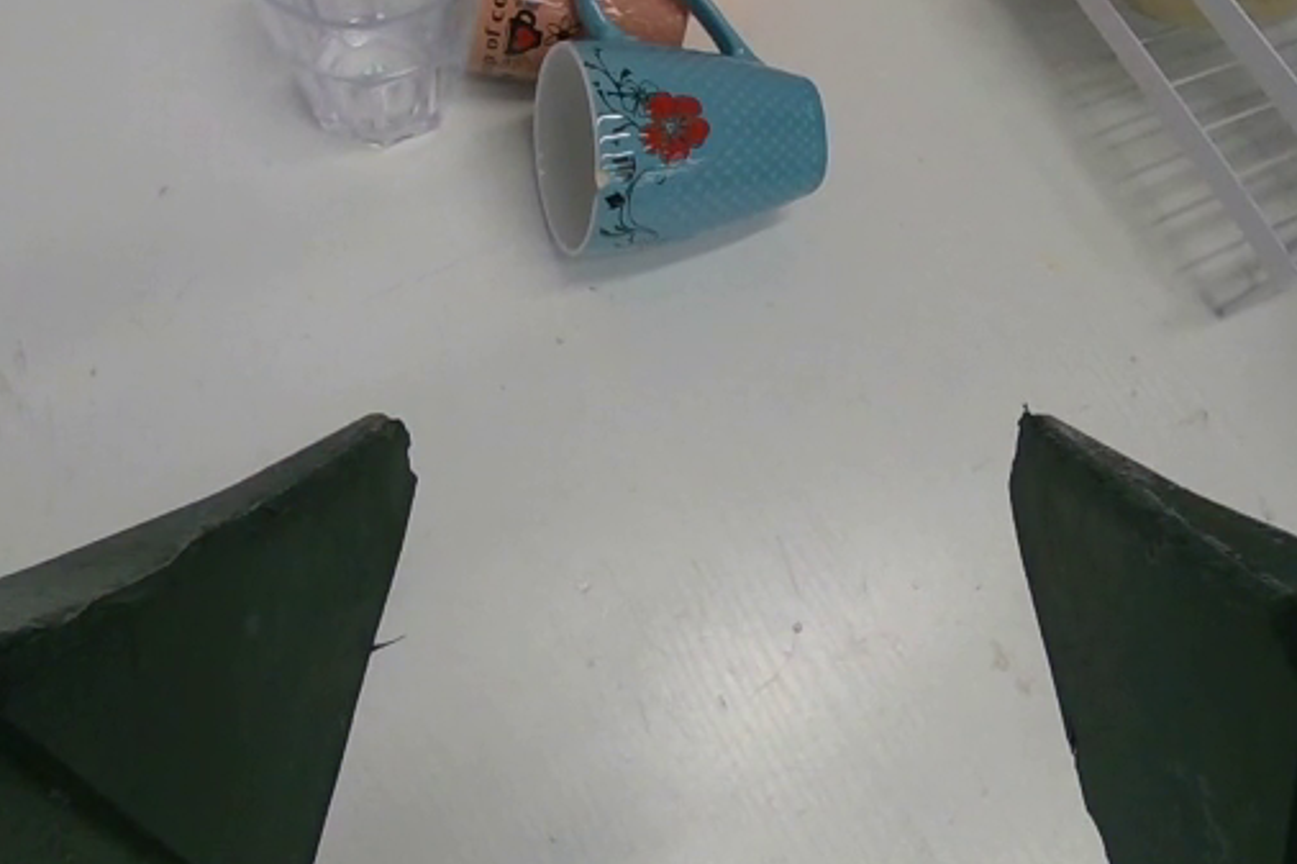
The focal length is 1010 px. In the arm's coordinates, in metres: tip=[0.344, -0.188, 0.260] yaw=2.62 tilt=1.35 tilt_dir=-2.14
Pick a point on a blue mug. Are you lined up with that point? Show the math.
Blue mug: at (665, 142)
Where the gripper would land if it went straight down: (584, 655)
Error right in the image ≈ 0.011 m
Error up in the image ≈ 0.166 m
Image right, in the arm's axes = (cos(yaw), sin(yaw)) = (cos(2.62), sin(2.62)) = (-0.867, 0.498)
Image up, in the arm's axes = (-sin(yaw), cos(yaw)) = (-0.498, -0.867)
Move = error right * image right + error up * image up = 0.011 * (-0.867, 0.498) + 0.166 * (-0.498, -0.867) = (-0.092, -0.138) m
New position = tip + move = (0.344, -0.188) + (-0.092, -0.138) = (0.252, -0.326) m
Length of the move = sqrt((-0.092)^2 + (-0.138)^2) = 0.166 m
Lined up (within 0.02 m)? 0.166 >= 0.02, so no
